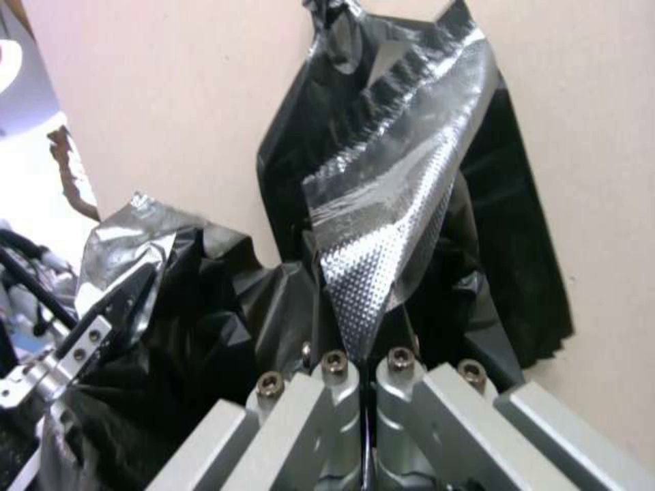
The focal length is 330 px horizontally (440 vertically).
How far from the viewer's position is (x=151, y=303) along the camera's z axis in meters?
0.18

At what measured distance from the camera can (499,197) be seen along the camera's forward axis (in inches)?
13.31

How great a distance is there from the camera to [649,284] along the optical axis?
0.35 m

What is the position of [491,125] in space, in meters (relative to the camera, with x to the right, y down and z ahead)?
(0.162, -0.089, 0.324)

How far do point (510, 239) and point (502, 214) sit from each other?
23 millimetres

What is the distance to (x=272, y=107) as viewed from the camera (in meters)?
0.47

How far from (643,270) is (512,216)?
15.7 centimetres

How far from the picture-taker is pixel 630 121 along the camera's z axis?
0.33 m

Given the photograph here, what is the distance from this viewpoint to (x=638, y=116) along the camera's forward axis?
32.3cm

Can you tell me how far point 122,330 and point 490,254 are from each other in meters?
0.34

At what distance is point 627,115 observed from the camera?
0.33m

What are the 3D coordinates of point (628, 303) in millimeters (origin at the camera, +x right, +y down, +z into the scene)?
(337, 49, 364)

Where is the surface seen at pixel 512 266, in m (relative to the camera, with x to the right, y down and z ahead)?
(0.198, 0.018, 0.352)

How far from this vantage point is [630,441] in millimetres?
399

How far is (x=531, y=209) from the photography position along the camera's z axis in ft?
1.09
